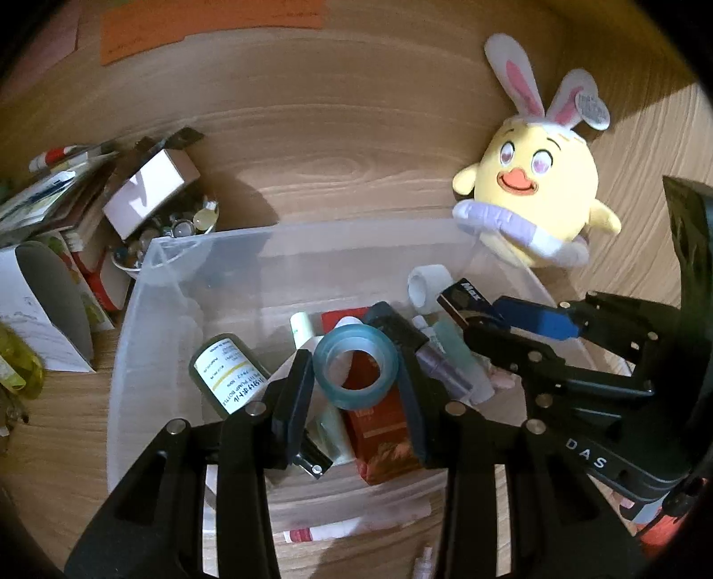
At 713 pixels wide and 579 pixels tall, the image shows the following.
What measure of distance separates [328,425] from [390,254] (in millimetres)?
131

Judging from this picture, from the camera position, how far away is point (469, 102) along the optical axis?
250 millimetres

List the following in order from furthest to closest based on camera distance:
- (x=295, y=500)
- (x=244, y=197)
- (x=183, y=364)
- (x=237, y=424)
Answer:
(x=244, y=197), (x=183, y=364), (x=295, y=500), (x=237, y=424)

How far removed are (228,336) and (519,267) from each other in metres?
0.203

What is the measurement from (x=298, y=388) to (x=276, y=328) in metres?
0.119

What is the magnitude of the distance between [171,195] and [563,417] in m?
0.261

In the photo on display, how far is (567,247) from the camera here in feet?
0.676

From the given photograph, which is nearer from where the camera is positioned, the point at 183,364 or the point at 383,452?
the point at 383,452

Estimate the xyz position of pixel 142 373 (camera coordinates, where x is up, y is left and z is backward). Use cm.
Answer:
(-4.2, 10.6, -10.1)

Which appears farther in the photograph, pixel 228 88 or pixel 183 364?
pixel 228 88

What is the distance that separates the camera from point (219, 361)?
0.123m

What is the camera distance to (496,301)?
15.9cm

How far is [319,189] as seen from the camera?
11.22 inches

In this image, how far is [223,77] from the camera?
0.538 feet

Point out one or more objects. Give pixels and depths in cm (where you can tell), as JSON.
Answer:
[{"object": "labelled bottle", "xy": [230, 377], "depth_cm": 12.0}, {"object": "tube", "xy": [321, 532]}, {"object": "teal tape roll", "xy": [354, 368], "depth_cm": 15.9}, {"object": "clear plastic bin", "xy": [147, 285]}, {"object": "red box", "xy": [379, 428], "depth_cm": 13.4}, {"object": "yellow bunny-eared plush chick", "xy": [533, 205], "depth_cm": 21.9}]

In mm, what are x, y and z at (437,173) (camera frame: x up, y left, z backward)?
(146, -104, -318)

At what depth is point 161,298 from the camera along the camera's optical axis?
139 mm

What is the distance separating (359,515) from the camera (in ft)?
0.394
